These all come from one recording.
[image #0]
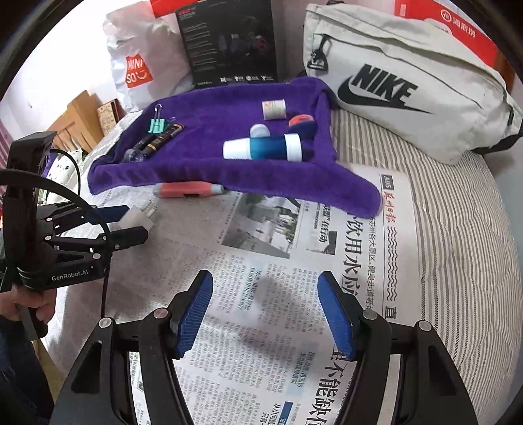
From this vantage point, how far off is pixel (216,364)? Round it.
12 cm
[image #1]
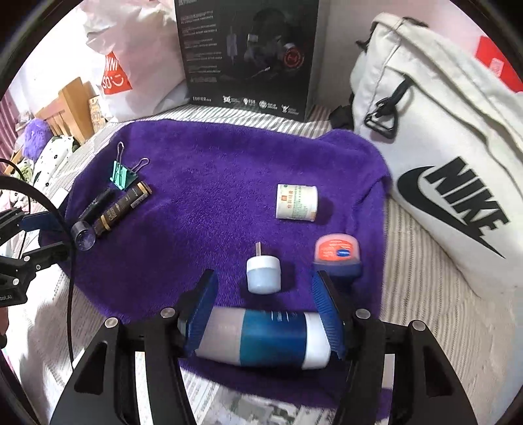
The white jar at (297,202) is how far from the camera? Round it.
15 cm
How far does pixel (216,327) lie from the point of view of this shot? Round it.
10 cm
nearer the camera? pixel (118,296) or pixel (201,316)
Pixel (201,316)
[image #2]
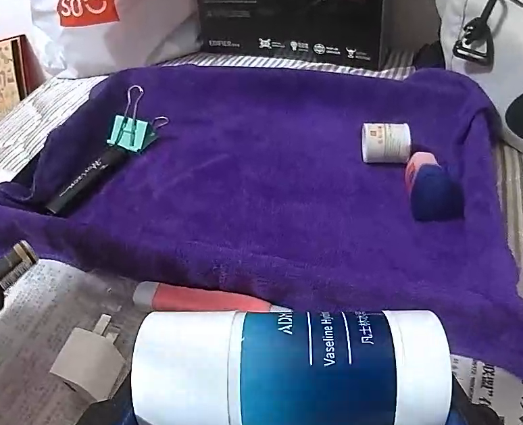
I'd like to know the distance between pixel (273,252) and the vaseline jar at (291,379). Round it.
16 cm
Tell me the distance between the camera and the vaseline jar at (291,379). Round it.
9 cm
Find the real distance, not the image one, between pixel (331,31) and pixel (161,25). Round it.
19 cm
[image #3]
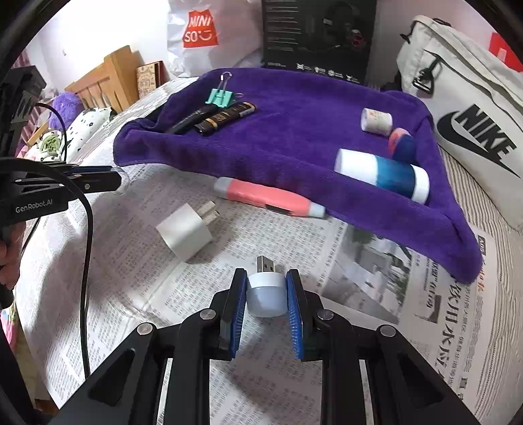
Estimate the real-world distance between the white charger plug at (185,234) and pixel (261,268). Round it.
5 cm
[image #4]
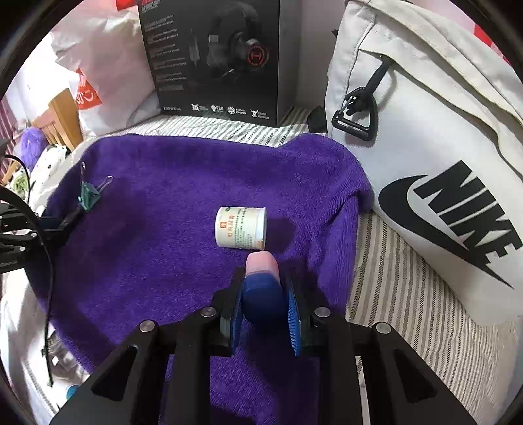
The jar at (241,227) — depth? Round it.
13 cm
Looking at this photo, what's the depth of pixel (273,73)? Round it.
18 cm
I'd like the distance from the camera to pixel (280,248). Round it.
14 cm
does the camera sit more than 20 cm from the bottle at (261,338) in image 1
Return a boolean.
False
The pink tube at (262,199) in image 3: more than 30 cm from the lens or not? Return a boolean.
False
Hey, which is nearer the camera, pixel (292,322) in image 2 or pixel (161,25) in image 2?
Pixel (292,322) in image 2
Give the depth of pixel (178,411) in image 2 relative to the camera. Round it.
9 cm
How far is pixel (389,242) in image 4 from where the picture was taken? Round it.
15 cm
